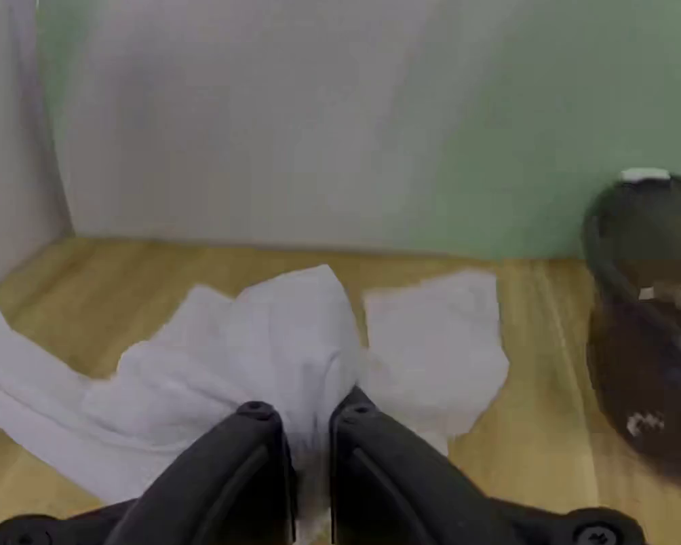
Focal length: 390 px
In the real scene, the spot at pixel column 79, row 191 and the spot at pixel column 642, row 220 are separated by 89.9 cm, point to point.
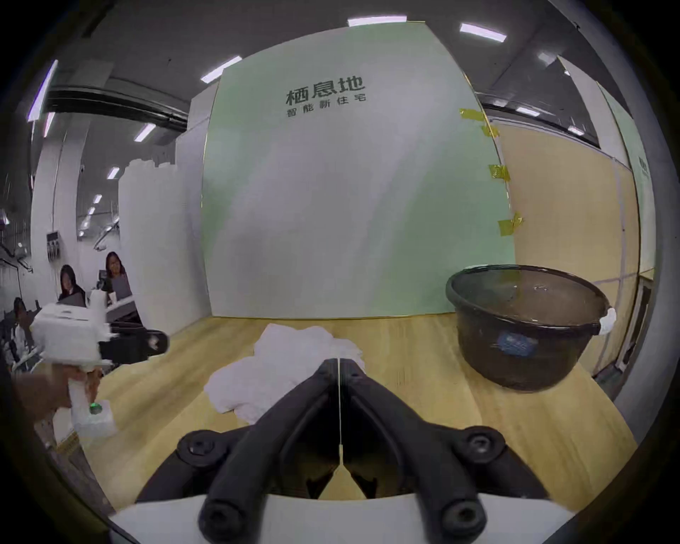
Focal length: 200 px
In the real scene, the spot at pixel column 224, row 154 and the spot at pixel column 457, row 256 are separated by 94.1 cm, point to point.
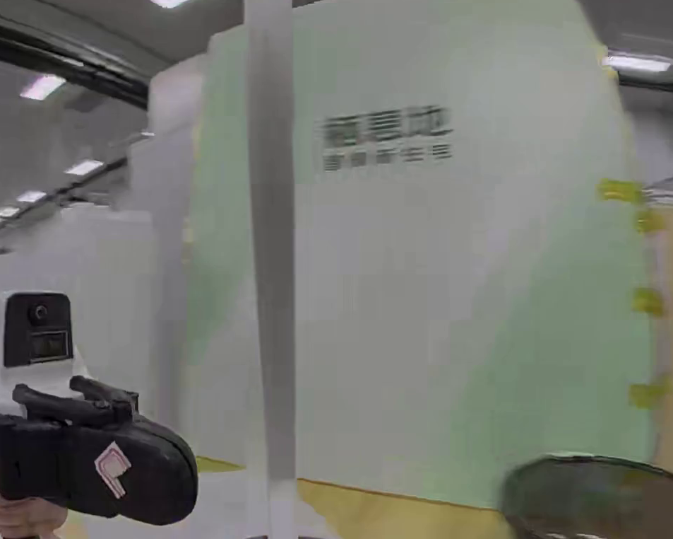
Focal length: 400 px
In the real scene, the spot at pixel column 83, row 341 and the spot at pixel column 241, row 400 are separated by 42.1 cm, point to point.
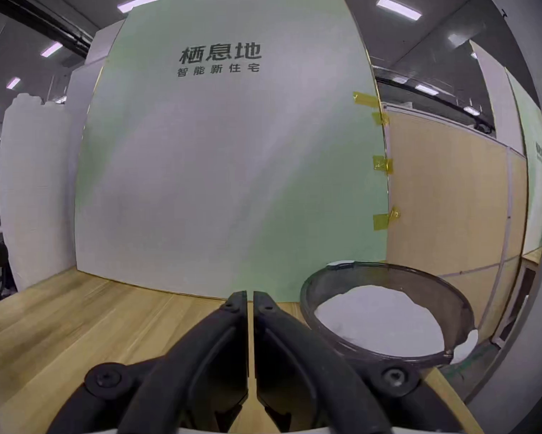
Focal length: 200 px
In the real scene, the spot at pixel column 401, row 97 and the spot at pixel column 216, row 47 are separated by 581.4 cm, point to point.
